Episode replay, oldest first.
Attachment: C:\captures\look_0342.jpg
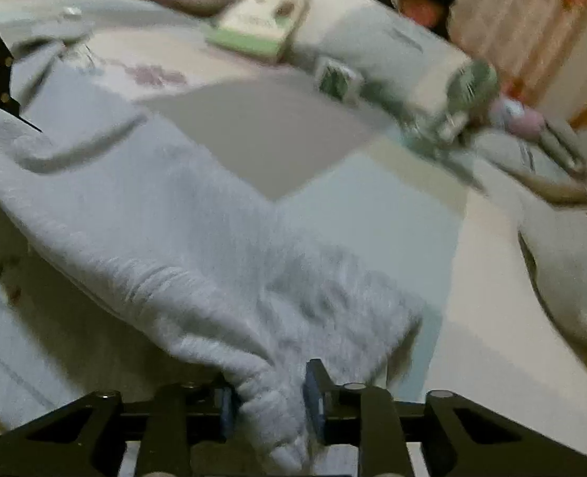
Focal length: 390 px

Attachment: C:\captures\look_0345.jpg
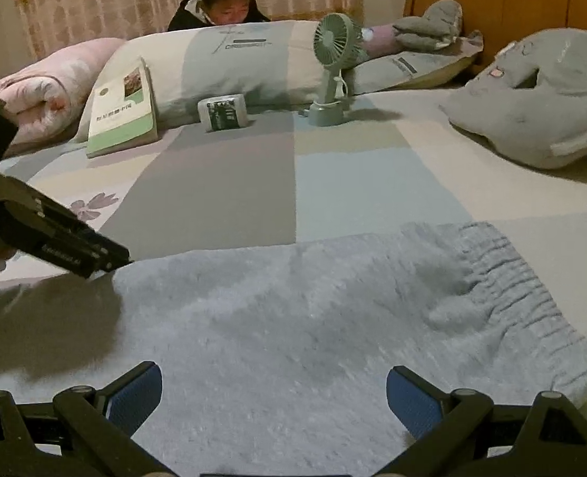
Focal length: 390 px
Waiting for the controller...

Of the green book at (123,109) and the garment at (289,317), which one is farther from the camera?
green book
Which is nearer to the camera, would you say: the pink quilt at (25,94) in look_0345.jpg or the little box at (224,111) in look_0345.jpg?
little box
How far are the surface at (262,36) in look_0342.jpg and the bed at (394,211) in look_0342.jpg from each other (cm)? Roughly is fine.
57
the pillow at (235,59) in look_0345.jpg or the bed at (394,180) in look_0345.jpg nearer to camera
bed
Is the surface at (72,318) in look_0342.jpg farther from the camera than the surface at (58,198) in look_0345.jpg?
nope
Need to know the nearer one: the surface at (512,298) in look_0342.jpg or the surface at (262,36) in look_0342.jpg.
surface at (512,298) in look_0342.jpg
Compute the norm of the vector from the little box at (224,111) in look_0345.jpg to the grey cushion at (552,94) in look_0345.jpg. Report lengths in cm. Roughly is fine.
57
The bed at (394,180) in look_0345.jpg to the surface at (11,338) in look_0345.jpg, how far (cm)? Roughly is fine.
44
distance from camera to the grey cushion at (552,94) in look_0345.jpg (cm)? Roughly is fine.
44
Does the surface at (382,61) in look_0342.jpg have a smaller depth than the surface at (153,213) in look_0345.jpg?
nope
